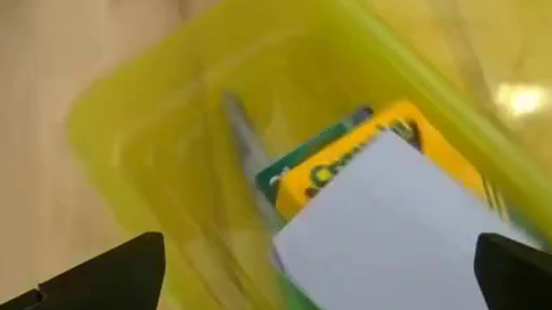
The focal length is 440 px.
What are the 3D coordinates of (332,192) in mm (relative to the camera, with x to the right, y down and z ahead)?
(22, 15, 172)

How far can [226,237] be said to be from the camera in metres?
0.209

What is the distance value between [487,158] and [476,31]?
0.096 meters

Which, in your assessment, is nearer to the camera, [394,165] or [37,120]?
[394,165]

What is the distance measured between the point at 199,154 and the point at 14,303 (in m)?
0.161

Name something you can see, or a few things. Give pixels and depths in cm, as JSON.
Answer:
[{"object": "pale blue square notepad", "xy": [397, 260], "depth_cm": 15.7}, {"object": "translucent yellow-green plastic box", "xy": [165, 131], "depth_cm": 23.4}]

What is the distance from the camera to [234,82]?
24.3cm

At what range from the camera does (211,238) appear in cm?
21.0

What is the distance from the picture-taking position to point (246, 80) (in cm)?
24.3

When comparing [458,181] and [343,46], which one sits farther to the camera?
[343,46]

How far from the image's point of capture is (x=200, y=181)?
22.2 centimetres

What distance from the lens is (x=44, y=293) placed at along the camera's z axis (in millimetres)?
72

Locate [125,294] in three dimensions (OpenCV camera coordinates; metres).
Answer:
(-0.029, 0.027, 0.084)

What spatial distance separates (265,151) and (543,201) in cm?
12.6

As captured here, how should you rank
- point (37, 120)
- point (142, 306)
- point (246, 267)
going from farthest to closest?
point (37, 120) > point (246, 267) > point (142, 306)

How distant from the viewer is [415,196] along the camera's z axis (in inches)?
6.70

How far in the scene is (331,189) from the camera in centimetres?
17.3

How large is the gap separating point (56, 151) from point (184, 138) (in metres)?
0.071
